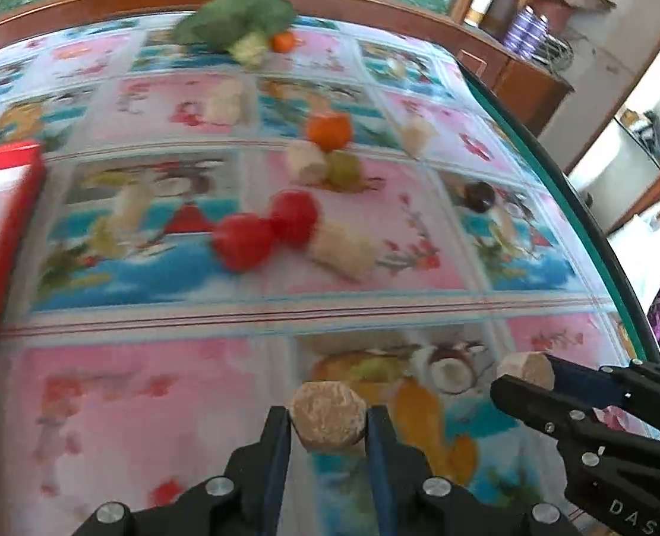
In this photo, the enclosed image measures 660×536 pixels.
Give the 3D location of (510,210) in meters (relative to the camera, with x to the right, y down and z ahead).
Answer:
(0.165, -0.058, 0.306)

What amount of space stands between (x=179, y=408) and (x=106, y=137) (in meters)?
0.22

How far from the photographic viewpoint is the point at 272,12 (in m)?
0.34

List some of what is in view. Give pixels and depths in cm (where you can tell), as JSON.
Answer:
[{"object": "red-rimmed white tray", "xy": [4, 246]}, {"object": "small orange", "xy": [282, 40], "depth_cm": 38.1}, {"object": "dark fruit", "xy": [477, 194], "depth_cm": 27.4}, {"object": "green fruit", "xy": [343, 169], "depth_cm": 24.1}]

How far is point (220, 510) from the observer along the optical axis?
6.6cm

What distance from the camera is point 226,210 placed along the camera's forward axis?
21.7 cm

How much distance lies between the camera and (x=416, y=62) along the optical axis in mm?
471

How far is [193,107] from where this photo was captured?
0.924 ft

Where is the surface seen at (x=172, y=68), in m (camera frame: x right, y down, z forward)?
(-0.166, -0.224, 0.328)

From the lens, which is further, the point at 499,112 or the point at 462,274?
the point at 499,112

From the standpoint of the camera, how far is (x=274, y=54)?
0.39 metres

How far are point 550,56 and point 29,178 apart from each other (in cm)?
168.9

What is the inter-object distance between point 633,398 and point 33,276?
33.8 cm

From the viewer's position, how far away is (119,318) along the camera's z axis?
0.522 ft

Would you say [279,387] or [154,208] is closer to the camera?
[279,387]

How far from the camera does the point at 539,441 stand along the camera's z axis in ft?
0.56

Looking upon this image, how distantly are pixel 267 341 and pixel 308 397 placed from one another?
6.7 centimetres
